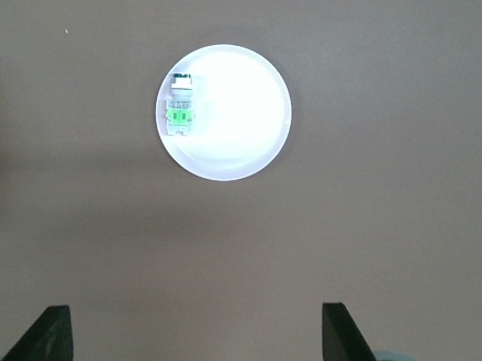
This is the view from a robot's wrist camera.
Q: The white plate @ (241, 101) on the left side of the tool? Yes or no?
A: No
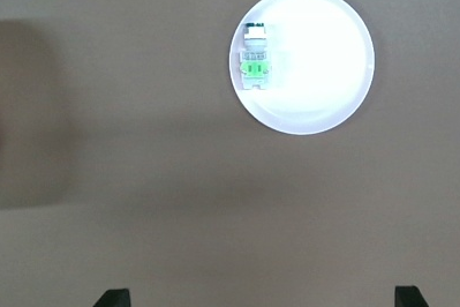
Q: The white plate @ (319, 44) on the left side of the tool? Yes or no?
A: No
